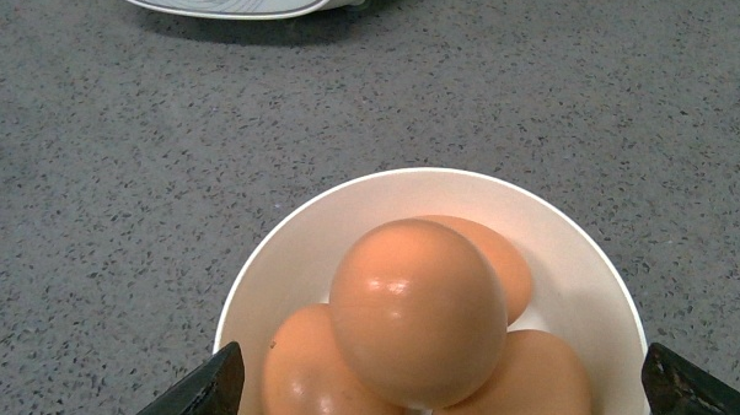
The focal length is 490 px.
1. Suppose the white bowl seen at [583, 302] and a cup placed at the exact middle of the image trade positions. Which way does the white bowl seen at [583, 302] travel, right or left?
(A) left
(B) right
A
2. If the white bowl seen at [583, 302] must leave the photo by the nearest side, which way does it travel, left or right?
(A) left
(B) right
B
